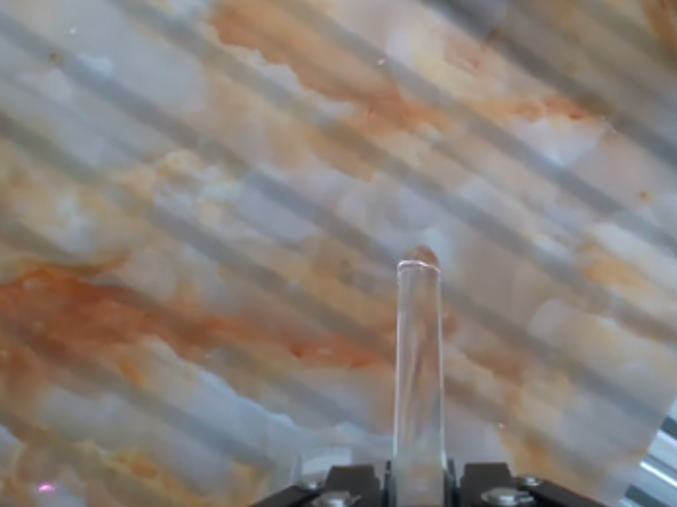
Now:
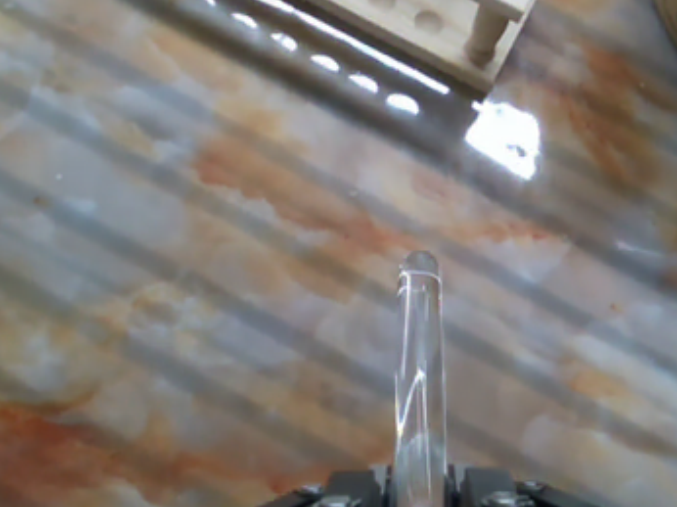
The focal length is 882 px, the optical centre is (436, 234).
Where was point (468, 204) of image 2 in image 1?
[504, 76]
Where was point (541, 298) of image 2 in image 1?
[568, 183]
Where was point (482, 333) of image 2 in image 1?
[503, 217]
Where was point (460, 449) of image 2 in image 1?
[472, 329]
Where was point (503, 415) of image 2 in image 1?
[515, 299]
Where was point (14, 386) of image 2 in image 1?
[49, 248]
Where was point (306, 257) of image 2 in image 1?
[329, 129]
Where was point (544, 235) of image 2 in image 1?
[582, 116]
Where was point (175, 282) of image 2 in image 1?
[197, 151]
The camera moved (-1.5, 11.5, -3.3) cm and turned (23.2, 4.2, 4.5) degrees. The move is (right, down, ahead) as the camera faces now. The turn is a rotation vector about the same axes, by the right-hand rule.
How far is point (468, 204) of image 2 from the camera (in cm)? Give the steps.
Same point in image 1: (504, 76)
Lens distortion: small
With the camera's turn undone = (504, 76) rotated by (-23.2, -4.2, -4.5) degrees = (440, 436)
Parallax in y = 436 - 204 = 232 px
Pixels from centre = 436 - 234 = 202 px
Depth = (focal length × move down - pixels from centre × move ahead) / parallax = (882 × 11.5 - 202 × (-3.3)) / 232 = (10143 - (-666.6)) / 232 = 10809.6 / 232 = 46.6 cm
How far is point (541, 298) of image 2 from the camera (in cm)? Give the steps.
Same point in image 1: (568, 183)
Lens distortion: small
With the camera's turn undone = (568, 183) rotated by (-23.2, -4.2, -4.5) degrees = (518, 543)
Parallax in y = 543 - 298 = 245 px
Pixels from centre = 543 - 234 = 309 px
Depth = (focal length × move down - pixels from centre × move ahead) / parallax = (882 × 11.5 - 309 × (-3.3)) / 245 = (10143 - (-1019.7)) / 245 = 11162.7 / 245 = 45.6 cm
